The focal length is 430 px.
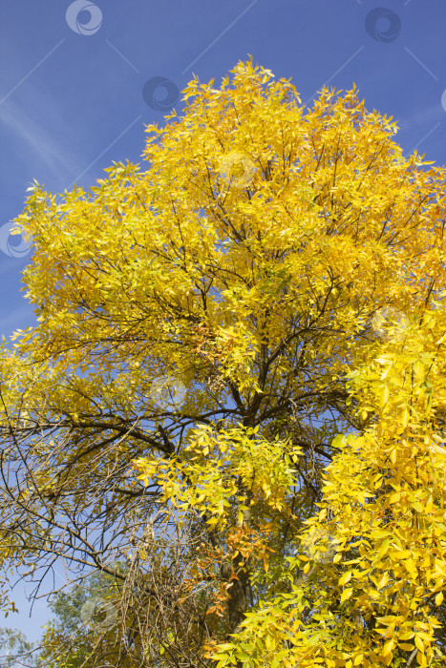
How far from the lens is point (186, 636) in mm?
3018

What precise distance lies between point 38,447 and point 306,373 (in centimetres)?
347

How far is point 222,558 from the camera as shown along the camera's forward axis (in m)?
3.45

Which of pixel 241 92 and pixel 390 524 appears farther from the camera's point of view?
pixel 241 92

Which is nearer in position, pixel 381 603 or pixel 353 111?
pixel 381 603

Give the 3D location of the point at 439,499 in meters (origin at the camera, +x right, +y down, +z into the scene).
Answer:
(1.15, 0.88, 2.27)

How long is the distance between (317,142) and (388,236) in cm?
172

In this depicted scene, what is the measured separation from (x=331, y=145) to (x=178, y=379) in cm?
389

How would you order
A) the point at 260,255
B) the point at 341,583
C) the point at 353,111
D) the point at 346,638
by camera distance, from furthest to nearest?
the point at 353,111 > the point at 260,255 > the point at 346,638 > the point at 341,583

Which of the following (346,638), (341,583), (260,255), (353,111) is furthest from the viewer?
(353,111)

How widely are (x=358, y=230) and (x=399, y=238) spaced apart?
2.17ft

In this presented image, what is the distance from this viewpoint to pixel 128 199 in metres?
5.44

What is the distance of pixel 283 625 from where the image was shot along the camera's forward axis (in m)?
2.66

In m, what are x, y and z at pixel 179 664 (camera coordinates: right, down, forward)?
(-0.32, 2.43, 3.15)

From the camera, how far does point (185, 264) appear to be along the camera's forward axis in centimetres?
473

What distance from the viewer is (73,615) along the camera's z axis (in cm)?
1902

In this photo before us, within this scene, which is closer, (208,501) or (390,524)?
(390,524)

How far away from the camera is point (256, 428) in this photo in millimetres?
3771

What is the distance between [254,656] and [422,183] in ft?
17.7

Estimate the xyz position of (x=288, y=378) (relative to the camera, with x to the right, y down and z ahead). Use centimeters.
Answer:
(85, 57, 552)

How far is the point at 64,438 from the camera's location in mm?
4324

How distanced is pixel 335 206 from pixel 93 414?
4.16 m

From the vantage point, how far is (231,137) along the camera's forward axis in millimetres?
5922
